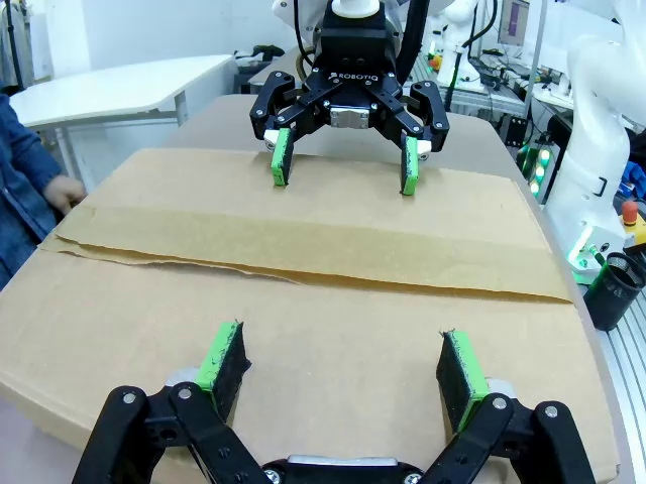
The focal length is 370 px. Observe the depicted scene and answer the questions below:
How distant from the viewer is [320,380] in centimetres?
14.6

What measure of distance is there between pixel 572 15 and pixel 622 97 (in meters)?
1.24

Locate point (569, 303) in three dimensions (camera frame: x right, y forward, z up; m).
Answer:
(0.142, 0.176, -0.032)

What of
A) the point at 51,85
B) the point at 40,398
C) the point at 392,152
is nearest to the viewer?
the point at 40,398

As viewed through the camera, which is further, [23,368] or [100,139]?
[100,139]

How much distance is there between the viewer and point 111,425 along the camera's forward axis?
8.2 centimetres

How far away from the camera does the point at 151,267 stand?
0.20 m

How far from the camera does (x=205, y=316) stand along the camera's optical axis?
6.75 inches

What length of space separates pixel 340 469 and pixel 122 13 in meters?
2.19

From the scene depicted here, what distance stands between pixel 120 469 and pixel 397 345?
124mm

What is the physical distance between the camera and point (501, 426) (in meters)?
0.09

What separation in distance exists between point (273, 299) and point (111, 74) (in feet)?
4.61

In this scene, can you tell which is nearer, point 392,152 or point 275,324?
point 275,324

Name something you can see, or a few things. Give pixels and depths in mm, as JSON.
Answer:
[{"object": "box", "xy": [302, 322], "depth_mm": 171}]

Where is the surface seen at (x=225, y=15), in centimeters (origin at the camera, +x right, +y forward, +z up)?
(-78.2, 245.6, 185.7)

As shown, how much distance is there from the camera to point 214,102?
28.58 inches

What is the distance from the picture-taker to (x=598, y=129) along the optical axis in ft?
1.42

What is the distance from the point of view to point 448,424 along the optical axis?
128mm
